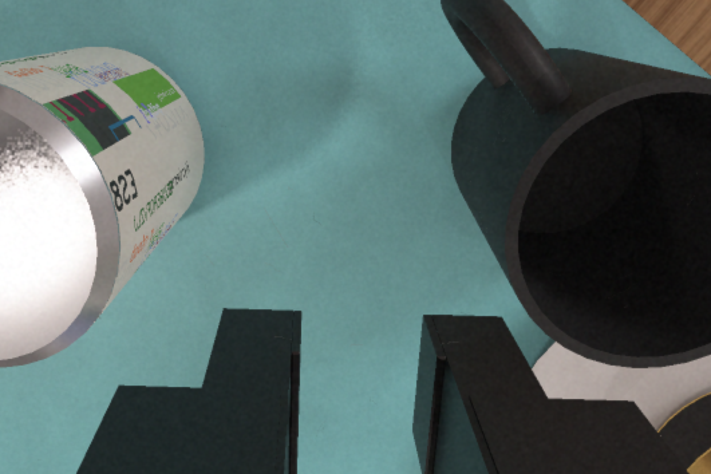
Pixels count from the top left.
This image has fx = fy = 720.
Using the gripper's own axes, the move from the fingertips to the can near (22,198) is 0.07 m to the left, 0.02 m up and 0.05 m forward.
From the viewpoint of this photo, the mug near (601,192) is 0.26 m away.
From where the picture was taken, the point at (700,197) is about 0.21 m away.
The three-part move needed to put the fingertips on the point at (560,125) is 0.05 m to the right, 0.03 m up and 0.05 m forward.
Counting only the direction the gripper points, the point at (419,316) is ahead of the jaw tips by 0.15 m.
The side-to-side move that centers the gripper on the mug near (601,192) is 0.10 m to the right.
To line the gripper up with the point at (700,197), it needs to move 0.10 m to the right.
